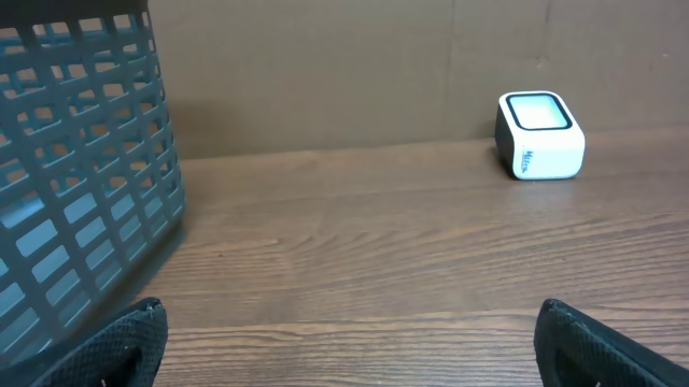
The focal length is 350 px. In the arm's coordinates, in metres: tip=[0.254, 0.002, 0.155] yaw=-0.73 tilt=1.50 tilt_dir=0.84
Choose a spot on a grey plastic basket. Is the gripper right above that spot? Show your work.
Grey plastic basket: at (92, 191)
Going straight down, the gripper lands: below the image
Gap right in the image ≈ -0.196 m
Gap up in the image ≈ 0.162 m
Image right, in the arm's axes = (cos(yaw), sin(yaw)) = (cos(-0.73), sin(-0.73)) = (0.745, -0.667)
Image up, in the arm's axes = (-sin(yaw), cos(yaw)) = (0.667, 0.745)
Move = gap right · image right + gap up · image up = -0.196 · (0.745, -0.667) + 0.162 · (0.667, 0.745) = (-0.038, 0.251) m
Goal = tip + move = (0.254, 0.002) + (-0.038, 0.251) = (0.216, 0.253) m
Distance to move = √((-0.038)² + 0.251²) = 0.254 m
Lined up (within 0.02 m)? 0.254 ≥ 0.02, so no
